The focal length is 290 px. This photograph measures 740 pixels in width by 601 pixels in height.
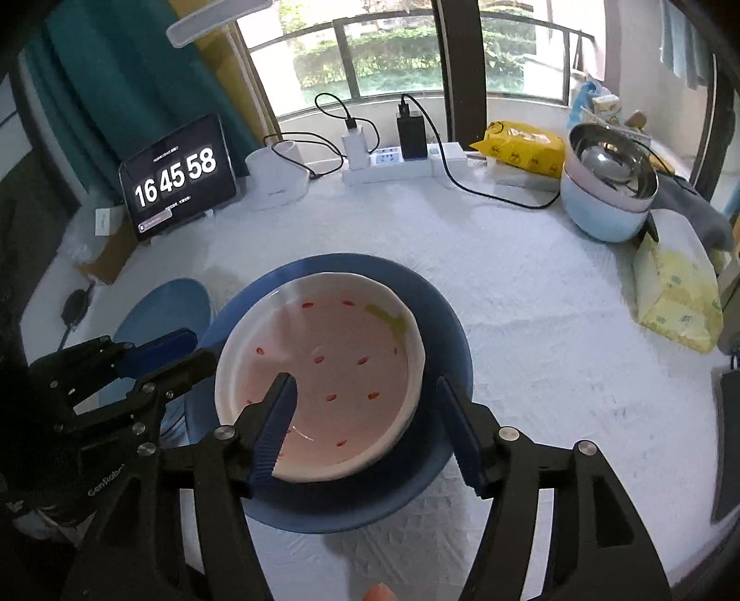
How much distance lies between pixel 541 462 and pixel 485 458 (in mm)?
19

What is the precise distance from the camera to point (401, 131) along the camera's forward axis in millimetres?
342

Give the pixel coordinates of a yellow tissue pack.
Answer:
[675, 296]

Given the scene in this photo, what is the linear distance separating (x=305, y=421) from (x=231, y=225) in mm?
349

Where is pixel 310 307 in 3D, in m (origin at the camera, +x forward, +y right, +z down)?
(0.184, -0.037, 0.003)

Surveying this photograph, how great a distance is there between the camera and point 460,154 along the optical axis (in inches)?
14.34

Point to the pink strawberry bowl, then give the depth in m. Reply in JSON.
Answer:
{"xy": [333, 370], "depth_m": 0.186}

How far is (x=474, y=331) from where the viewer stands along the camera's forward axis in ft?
0.73

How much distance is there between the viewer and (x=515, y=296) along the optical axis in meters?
0.23

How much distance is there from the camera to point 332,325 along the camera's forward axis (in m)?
0.19

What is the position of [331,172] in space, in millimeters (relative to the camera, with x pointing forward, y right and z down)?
(440, -57, -217)

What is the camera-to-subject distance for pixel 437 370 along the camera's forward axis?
0.431 ft

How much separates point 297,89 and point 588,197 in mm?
2011

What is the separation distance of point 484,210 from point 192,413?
1.156 feet

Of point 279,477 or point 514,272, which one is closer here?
point 279,477

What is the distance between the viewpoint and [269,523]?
3.53 inches

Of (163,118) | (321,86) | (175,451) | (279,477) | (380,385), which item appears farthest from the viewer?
(321,86)

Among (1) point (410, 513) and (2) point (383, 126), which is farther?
(2) point (383, 126)

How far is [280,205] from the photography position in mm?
405
